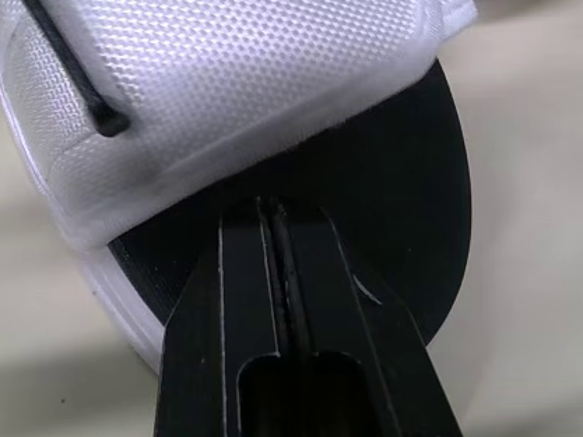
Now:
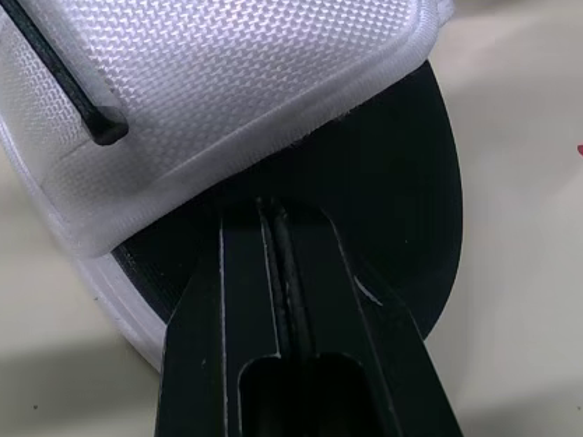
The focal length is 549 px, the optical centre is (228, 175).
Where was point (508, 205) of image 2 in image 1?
[517, 182]
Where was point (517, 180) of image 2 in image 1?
[526, 157]
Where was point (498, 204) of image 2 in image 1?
[507, 181]
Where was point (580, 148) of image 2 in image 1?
out of view
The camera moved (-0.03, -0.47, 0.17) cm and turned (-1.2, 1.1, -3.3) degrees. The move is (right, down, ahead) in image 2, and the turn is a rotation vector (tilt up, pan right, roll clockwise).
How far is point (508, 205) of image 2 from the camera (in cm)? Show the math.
In image 1: (517, 182)
Lens distortion: small
Corrected for the turn = (517, 182) rotated by (1.2, -1.1, 3.3) degrees = (503, 187)
Parallax in y = 187 − 205 = -18 px
Pixels from centre = 187 − 175 = 12 px
Depth = (focal length × move down − pixels from centre × move ahead) / parallax = (549 × (-0.47) − 12 × 0.17) / (-18) = (-258.03 − 2.04) / (-18) = -260.07 / (-18) = 14.4 cm
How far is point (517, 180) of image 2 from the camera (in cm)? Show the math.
In image 1: (526, 157)
Lens distortion: small
Corrected for the turn = (526, 157) rotated by (1.2, -1.1, 3.3) degrees = (514, 162)
Parallax in y = 162 − 180 = -18 px
Pixels from centre = 162 − 175 = -13 px
Depth = (focal length × move down − pixels from centre × move ahead) / parallax = (549 × (-0.47) − (-13) × 0.17) / (-18) = (-258.03 − (-2.21)) / (-18) = -255.82 / (-18) = 14.2 cm
